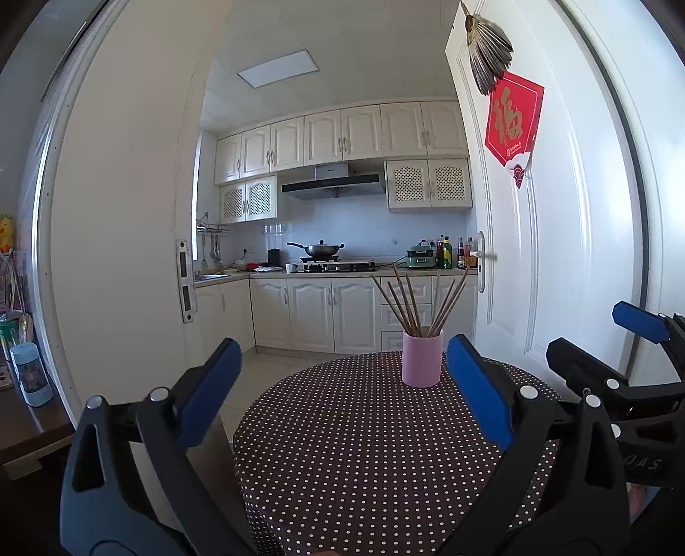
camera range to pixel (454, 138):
75.7 inches
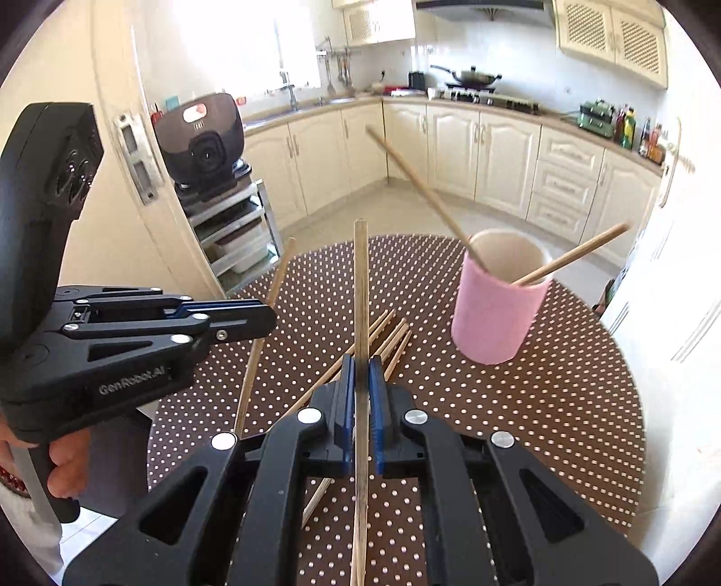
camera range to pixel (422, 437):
2.7 inches
